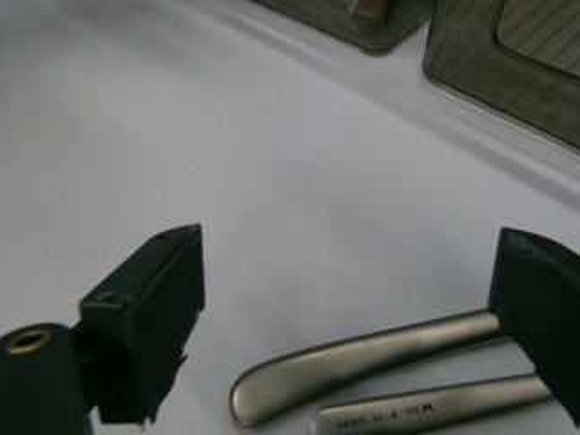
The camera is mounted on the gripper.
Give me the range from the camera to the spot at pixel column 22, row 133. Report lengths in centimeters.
approx. 22.9 cm
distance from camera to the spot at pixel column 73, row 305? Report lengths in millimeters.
approx. 160 mm
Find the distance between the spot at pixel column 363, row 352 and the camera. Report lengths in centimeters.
approx. 13.0 cm
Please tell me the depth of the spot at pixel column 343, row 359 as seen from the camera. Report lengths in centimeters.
approx. 12.9 cm
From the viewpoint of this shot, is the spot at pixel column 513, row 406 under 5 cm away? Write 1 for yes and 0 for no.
0
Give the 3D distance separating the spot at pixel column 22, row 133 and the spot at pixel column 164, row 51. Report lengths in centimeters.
approx. 9.6 cm
